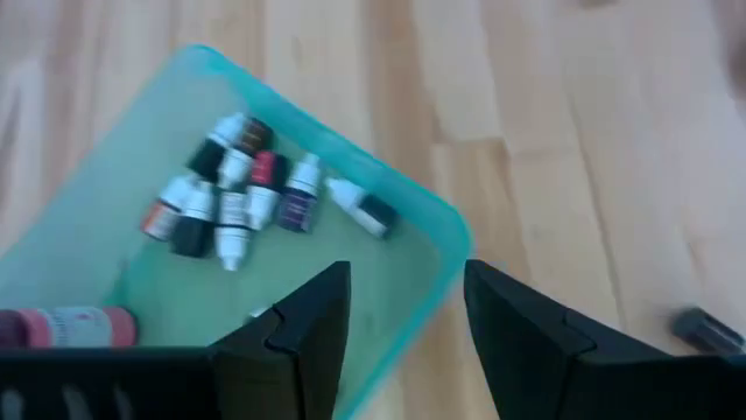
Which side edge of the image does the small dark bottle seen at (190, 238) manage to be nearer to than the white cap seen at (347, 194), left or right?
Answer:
Left
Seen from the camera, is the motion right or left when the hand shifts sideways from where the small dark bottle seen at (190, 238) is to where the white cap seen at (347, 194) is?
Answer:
Right
